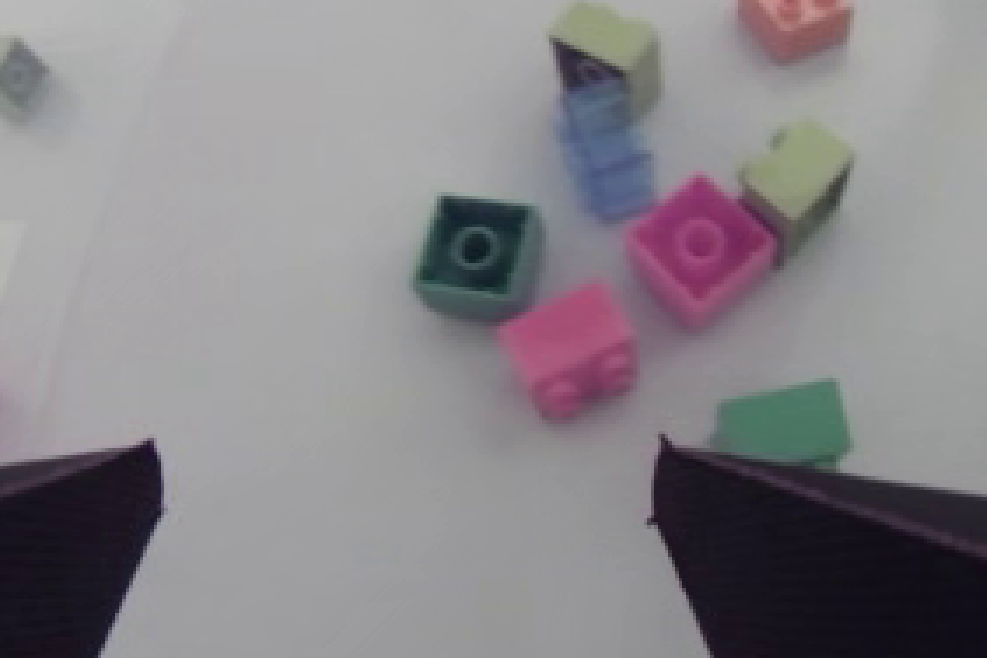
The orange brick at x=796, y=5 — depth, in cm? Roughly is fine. 24 centimeters
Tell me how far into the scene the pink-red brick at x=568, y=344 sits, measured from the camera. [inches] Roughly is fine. 8 inches
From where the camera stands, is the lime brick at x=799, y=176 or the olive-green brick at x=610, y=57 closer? The lime brick
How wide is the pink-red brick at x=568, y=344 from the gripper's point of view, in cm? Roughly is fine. 3 centimeters
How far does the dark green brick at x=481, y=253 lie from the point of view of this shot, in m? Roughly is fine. 0.24 meters
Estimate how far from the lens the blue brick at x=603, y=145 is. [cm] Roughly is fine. 22 centimeters
